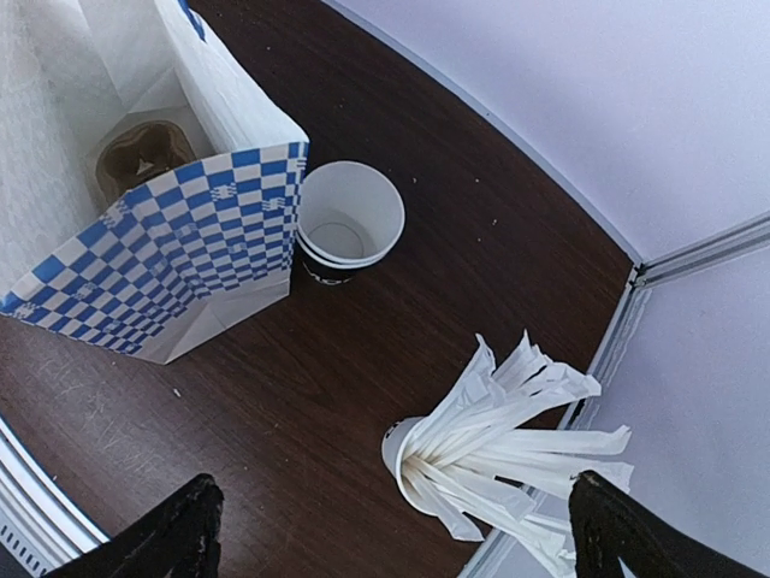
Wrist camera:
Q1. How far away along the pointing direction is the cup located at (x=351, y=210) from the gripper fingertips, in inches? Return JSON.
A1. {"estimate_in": 12.4}

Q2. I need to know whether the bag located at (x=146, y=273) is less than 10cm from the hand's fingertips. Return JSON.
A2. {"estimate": false}

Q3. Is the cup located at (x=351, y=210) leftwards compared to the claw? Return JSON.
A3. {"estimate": true}

